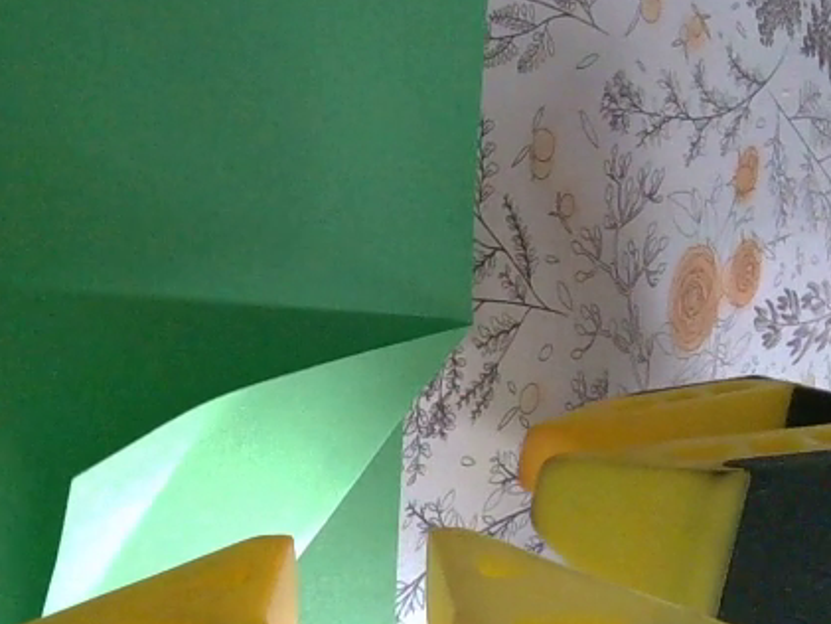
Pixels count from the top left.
Q1. relative position of the green sheet at pixel column 220, row 14 wrt fingertips in gripper coords
Roughly is fine.
A1. 3 cm to the left, 6 cm up, 8 cm forward

